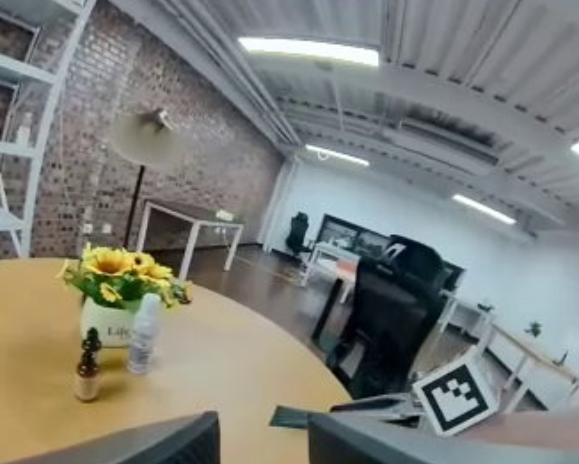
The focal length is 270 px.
Question: What is the depth value of the spot at (x=244, y=70)?
Answer: 3.16 m

Question: Which is at a greater distance from the camera, the spot at (x=368, y=320) or the bottles at (x=93, y=363)?
Answer: the spot at (x=368, y=320)

Question: How far is the spot at (x=368, y=320) located from the spot at (x=244, y=70)?
Answer: 3.26 m

